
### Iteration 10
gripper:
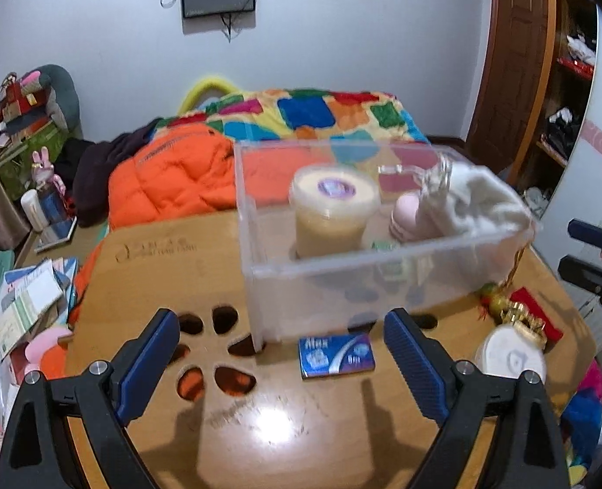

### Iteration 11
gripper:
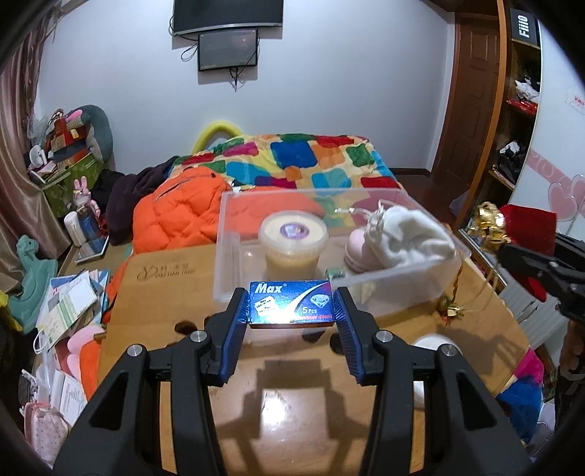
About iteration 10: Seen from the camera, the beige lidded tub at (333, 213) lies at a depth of 17.4 cm.
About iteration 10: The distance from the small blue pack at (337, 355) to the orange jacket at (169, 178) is 30.4 cm.

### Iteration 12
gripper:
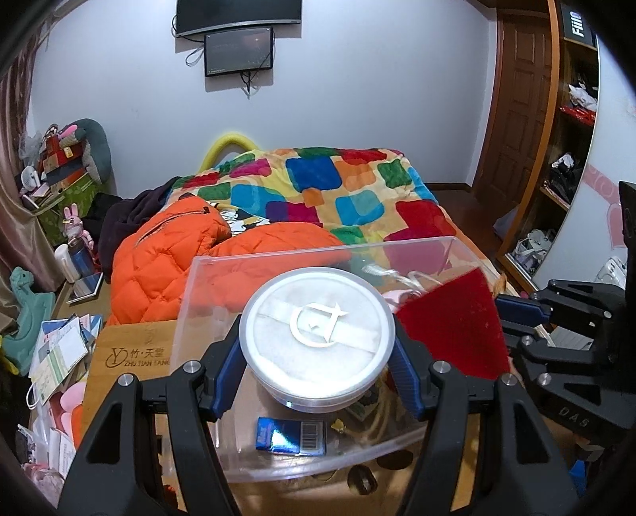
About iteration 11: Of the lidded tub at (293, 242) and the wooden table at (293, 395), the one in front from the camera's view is the wooden table.
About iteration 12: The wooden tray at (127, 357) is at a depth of 17.2 cm.
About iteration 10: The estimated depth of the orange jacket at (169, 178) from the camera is 32.3 cm.
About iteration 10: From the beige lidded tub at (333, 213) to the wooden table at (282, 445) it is 14.6 cm.
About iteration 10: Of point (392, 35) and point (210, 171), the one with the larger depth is point (392, 35).
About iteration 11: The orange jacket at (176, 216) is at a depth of 35.4 cm.
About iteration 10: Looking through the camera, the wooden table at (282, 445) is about 12.0 cm away.
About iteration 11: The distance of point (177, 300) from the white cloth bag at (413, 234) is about 25.6 cm.
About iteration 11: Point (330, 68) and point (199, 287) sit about 176.7 cm from each other.
